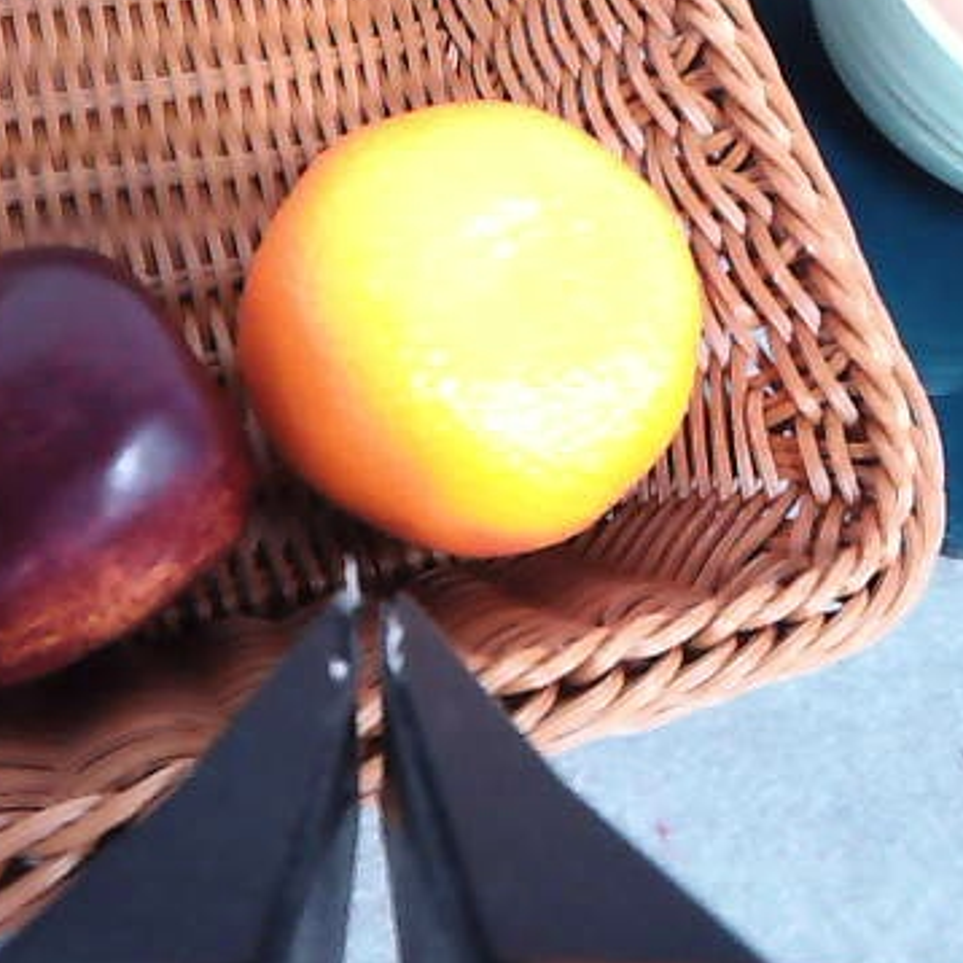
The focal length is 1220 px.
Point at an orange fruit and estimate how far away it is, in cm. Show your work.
Pixel: (469, 316)
Endpoints: (292, 197), (655, 456)
Span in pixels = √((655 − 292)² + (456 − 197)²) = 446 px
Physical span ≈ 7.2 cm
Depth = focal length × physical span ÷ span in pixels = 1220 × 7.2 ÷ 446 = 19.7 cm
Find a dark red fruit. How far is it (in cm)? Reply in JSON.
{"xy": [14, 472], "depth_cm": 16.3}
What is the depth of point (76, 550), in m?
0.17
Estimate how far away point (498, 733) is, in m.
0.10
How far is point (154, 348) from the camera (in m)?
0.18
